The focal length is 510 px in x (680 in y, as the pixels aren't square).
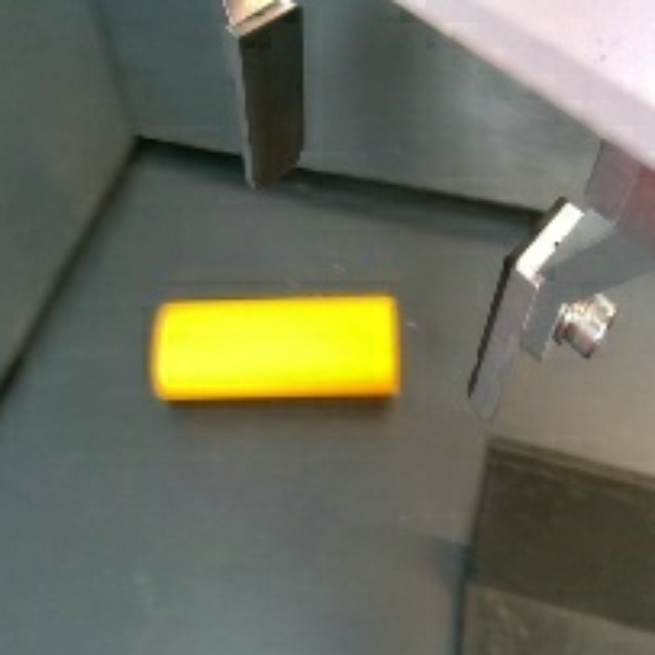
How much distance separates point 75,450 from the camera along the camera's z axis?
213 mm

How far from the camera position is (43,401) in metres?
0.225

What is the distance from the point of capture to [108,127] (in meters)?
0.284

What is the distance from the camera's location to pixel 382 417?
0.216m

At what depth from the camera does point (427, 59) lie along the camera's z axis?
0.262m

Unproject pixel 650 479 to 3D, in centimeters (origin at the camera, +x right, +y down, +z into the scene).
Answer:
(10.6, 3.7, 16.1)

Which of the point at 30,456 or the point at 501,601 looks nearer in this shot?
the point at 501,601

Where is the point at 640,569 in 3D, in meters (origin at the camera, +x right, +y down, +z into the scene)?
(0.105, 0.061, 0.163)

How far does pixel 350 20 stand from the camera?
26.8 centimetres

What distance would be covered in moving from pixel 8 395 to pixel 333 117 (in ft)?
0.615

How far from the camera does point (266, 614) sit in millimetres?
180

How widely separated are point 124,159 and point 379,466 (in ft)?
0.639

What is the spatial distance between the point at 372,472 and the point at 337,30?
17.4 cm

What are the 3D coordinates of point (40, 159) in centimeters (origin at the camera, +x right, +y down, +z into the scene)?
(-14.1, -6.2, 25.3)

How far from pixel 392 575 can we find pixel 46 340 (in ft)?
0.587

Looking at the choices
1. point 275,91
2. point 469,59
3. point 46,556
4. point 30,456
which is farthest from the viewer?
point 469,59

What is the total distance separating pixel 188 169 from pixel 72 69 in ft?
0.226

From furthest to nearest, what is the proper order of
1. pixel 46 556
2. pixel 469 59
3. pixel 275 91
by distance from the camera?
pixel 469 59 → pixel 46 556 → pixel 275 91

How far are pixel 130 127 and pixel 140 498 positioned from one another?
0.560ft

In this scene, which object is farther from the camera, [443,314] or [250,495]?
[443,314]

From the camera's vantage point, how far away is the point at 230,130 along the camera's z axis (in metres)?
0.285

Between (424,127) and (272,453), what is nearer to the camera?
(272,453)

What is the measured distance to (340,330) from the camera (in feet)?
0.685
